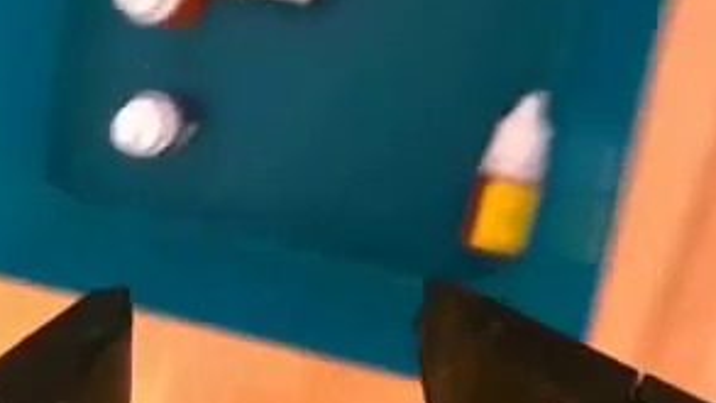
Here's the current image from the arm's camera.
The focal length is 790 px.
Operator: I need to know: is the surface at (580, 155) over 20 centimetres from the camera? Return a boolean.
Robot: true
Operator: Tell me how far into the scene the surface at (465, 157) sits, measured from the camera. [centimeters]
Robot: 26.4 centimetres
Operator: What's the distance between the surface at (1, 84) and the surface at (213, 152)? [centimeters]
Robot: 7.4 centimetres
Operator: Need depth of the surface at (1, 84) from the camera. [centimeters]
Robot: 23.3 centimetres
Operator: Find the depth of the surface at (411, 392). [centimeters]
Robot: 28.0 centimetres
